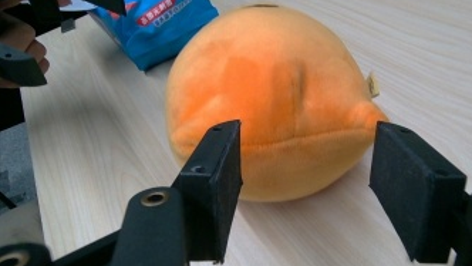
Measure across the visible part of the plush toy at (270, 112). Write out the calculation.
True span ≈ 11.2 cm
Endpoints: (194, 36), (336, 178)
Span in pixels = √((336 − 194)² + (178 − 36)²) = 201 px
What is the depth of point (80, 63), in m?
0.41
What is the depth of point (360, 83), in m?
0.17
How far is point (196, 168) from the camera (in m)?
0.07
